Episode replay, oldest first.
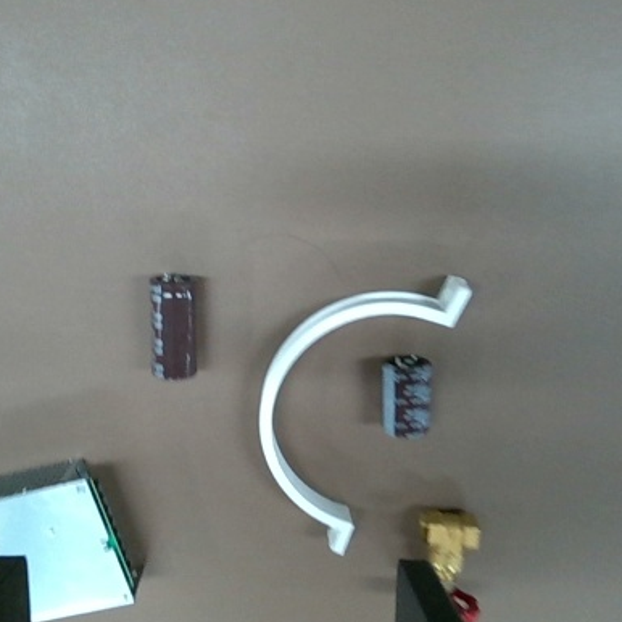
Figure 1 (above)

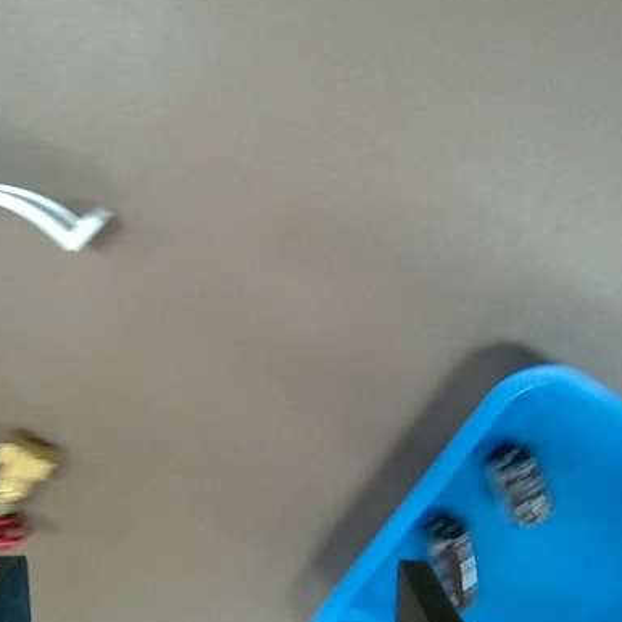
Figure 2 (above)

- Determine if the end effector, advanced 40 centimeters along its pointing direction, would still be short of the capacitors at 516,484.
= No
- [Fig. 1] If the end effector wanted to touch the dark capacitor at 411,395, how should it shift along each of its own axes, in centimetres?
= right by 10.8; up by 1.9; forward by 22.3
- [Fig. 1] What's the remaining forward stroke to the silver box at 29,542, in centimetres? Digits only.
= 24.3
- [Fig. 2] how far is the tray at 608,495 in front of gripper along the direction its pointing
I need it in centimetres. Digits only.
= 25.4
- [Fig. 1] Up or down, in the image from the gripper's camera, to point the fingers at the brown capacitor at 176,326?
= up
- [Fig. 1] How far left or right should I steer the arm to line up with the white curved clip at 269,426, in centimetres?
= right by 2.1
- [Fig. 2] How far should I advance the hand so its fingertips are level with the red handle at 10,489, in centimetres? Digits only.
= 24.1
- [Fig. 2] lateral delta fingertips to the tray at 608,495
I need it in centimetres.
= right by 25.3
